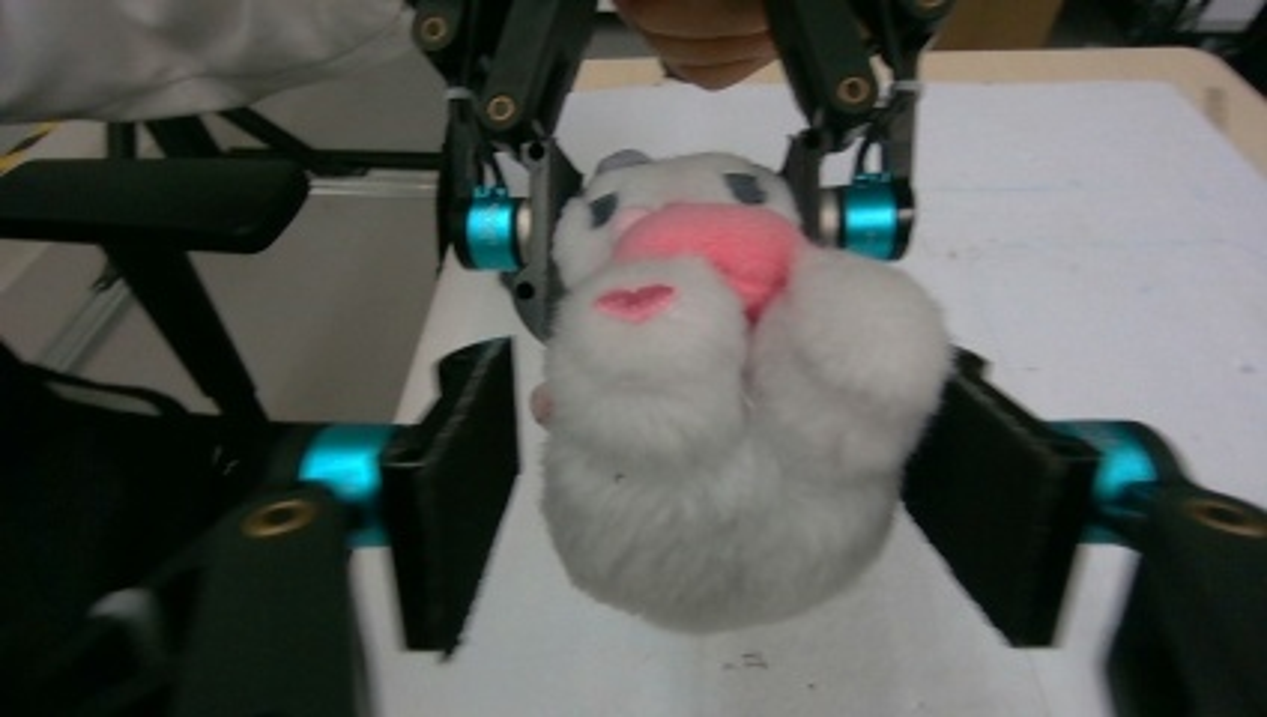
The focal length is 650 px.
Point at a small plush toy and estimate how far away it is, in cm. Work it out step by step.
Location: (751, 351)
Opposite edges: (548, 373), (924, 421)
Size in the image = sqrt((924 - 548)**2 + (421 - 373)**2) = 379 px
Real size ~ 4.0 cm
Distance = focal length * real size / size in the image = 650 * 4.0 / 379 = 6.9 cm
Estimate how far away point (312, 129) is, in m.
1.78
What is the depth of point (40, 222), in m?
0.46
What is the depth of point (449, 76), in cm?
13.3
